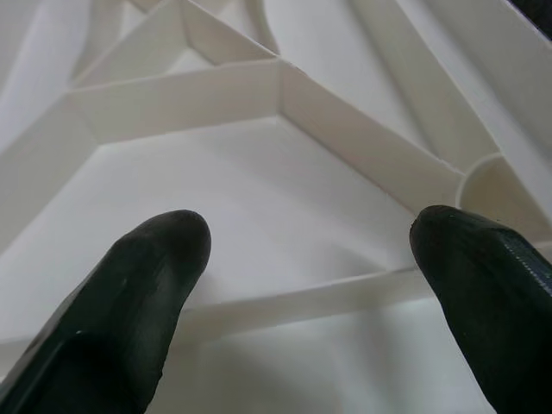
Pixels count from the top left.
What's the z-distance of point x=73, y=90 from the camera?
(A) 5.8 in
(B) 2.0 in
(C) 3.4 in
(A)

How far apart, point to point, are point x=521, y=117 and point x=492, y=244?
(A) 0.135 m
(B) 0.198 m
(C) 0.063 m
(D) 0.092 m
(A)

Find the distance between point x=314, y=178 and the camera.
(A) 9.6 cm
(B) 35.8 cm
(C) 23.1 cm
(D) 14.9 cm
(D)

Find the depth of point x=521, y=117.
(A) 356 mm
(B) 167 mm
(B)

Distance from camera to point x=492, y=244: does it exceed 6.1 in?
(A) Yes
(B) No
(B)

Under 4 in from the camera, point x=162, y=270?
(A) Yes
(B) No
(A)

